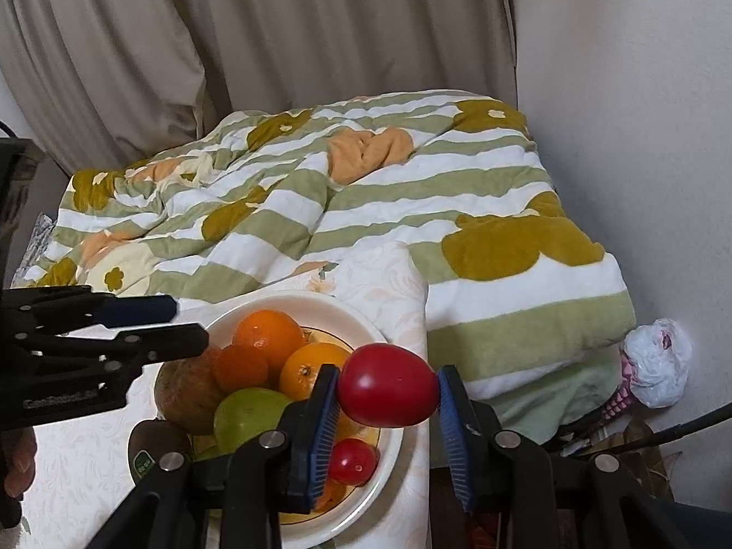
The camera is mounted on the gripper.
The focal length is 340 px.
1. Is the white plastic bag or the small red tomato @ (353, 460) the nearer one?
small red tomato
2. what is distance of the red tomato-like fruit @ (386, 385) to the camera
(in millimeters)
105
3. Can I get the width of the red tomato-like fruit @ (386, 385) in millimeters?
34
